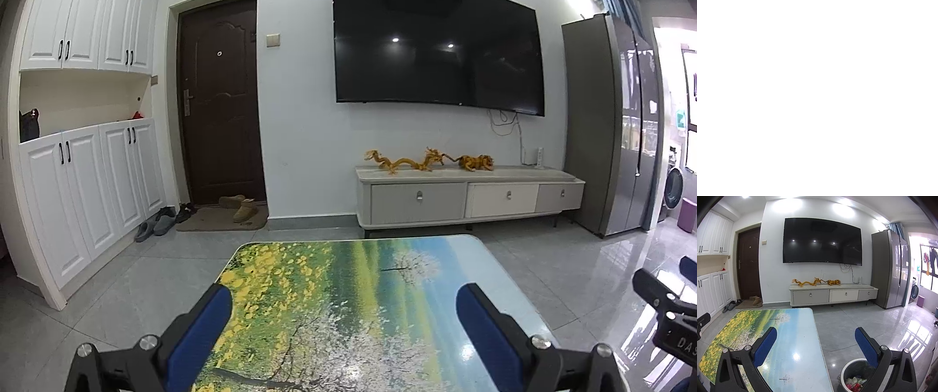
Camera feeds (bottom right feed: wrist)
less depth (the grey fridge seen at column 888, row 268 vs the spot at column 739, row 295) ... The grey fridge seen at column 888, row 268.
distance from camera to the spot at column 786, row 361 ... 0.24 meters.
sensor-to-round bin seen at column 853, row 374 distance ... 0.42 meters.
farther object (the spot at column 836, row 265 | the spot at column 790, row 326) ... The spot at column 836, row 265.
nearer to lens (the spot at column 791, row 337 / the spot at column 795, row 228) ... The spot at column 791, row 337.
depth reading for the spot at column 821, row 294 ... 1.52 meters.
range the spot at column 791, row 337 to the grey fridge seen at column 888, row 268 ... 2.02 meters.
